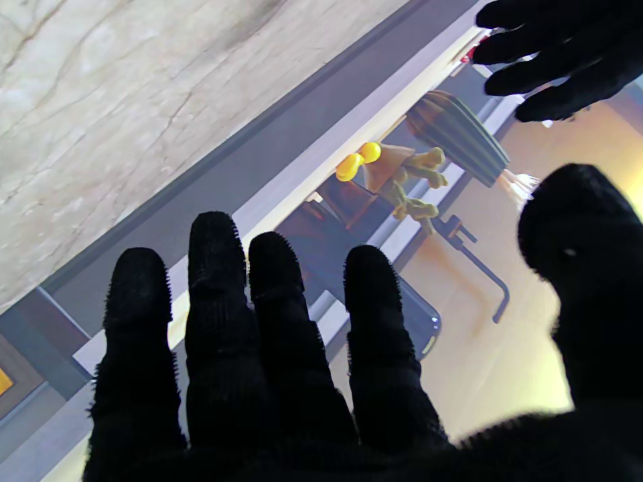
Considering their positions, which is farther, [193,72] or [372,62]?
[372,62]

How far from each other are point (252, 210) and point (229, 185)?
0.05m

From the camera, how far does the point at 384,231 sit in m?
0.53

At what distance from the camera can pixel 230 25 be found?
0.928 ft

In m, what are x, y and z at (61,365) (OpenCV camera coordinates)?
(-0.270, 0.129, 0.363)

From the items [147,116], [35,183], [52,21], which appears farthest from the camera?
[147,116]

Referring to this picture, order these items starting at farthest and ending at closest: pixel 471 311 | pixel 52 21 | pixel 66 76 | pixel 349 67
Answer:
pixel 349 67
pixel 471 311
pixel 66 76
pixel 52 21

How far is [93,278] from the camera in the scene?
0.40 meters

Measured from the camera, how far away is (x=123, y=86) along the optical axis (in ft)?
0.77

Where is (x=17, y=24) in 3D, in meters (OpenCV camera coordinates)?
(-0.129, -0.092, 0.146)

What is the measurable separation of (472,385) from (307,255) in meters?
0.28

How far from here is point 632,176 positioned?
2.499ft

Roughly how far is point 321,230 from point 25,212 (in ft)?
1.07

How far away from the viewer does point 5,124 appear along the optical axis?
181 mm

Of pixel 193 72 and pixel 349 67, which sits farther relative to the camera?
pixel 349 67

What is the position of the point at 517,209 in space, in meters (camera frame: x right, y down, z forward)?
(0.326, -0.052, 0.629)

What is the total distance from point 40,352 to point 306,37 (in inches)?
18.05

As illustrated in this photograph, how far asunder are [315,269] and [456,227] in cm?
24.2

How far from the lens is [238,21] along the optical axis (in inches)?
11.28

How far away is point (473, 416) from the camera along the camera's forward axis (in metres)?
0.48

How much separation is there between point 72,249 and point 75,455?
0.677 ft

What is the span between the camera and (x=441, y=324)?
0.51 m

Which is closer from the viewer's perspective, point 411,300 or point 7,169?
point 7,169
